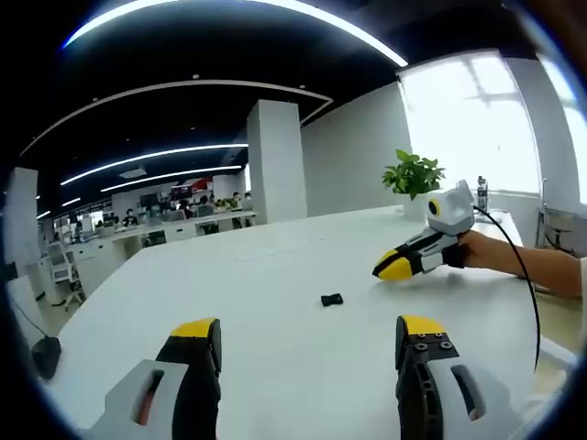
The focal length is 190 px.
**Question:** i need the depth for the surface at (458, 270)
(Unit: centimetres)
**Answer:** 26.0 cm

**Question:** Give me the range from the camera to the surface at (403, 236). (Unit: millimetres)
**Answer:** 553 mm

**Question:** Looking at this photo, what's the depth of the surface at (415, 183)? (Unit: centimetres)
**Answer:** 83.2 cm

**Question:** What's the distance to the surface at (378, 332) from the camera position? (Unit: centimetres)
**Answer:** 17.2 cm

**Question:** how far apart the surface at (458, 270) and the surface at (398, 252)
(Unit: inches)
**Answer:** 5.5 in

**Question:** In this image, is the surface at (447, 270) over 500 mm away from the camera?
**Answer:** Nope

